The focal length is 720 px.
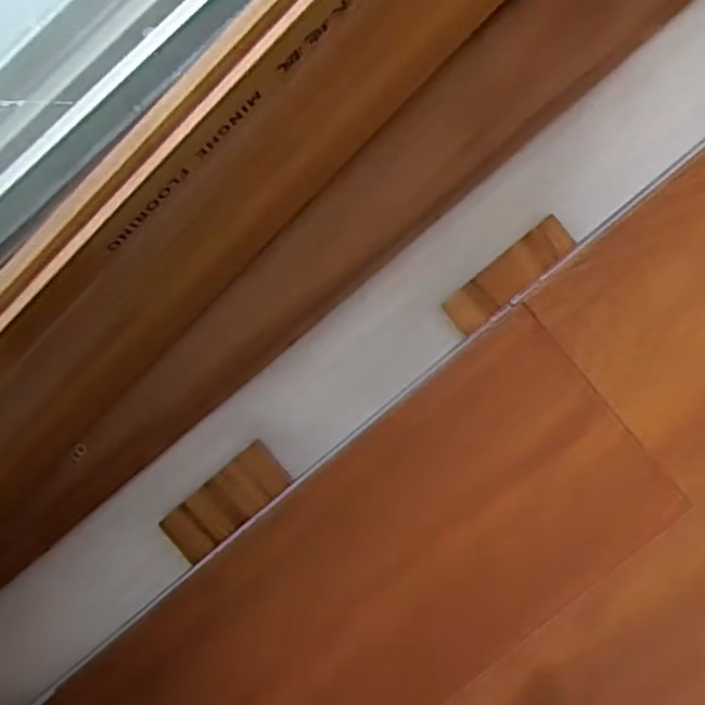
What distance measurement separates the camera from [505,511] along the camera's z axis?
40.6 cm

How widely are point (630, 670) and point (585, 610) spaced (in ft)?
0.150

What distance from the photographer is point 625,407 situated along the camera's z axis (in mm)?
404

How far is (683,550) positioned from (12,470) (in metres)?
0.376

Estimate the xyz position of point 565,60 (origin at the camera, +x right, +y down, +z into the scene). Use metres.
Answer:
(0.119, -0.164, 0.401)

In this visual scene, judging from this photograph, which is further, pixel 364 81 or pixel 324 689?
pixel 324 689

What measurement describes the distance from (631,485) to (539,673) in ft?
0.404

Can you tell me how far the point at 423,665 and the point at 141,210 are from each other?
306 millimetres

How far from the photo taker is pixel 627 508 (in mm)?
405

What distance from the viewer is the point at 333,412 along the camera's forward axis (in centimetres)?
44.7

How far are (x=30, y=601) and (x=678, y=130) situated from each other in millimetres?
484

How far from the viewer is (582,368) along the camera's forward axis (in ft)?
1.320

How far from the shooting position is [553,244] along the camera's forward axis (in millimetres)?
415

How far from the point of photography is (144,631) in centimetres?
42.5

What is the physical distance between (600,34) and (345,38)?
182 mm

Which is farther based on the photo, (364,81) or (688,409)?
(688,409)

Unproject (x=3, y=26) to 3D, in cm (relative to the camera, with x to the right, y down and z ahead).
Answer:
(-30.5, -28.5, 62.7)

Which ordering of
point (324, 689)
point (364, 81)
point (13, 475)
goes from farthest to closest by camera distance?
point (324, 689), point (13, 475), point (364, 81)

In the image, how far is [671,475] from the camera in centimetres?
40.5

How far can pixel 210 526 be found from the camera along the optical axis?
1.443 ft

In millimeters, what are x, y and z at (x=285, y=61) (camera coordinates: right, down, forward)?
(-26, -112, 276)

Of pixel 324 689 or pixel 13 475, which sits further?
pixel 324 689

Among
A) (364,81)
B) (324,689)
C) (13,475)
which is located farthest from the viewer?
(324,689)
